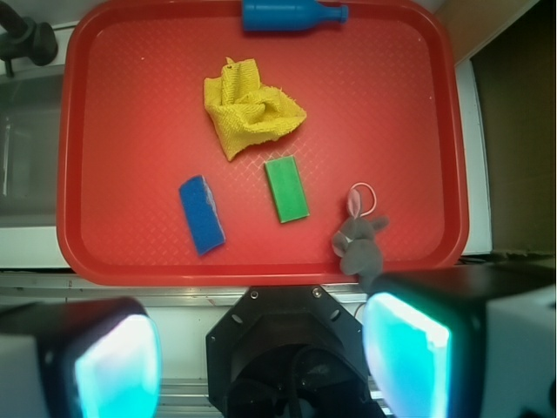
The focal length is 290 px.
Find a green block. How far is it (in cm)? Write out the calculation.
Position in the image: (283, 174)
Opposite edges: (279, 159), (295, 218)
Apparent size = √((295 - 279)² + (218 - 159)²) = 61 px
True size ≈ 6.0 cm
Depth = focal length × true size / apparent size = 290 × 6.0 / 61 = 28.5 cm
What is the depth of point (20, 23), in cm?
25.8
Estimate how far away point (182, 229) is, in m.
0.288
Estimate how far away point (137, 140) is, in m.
0.292
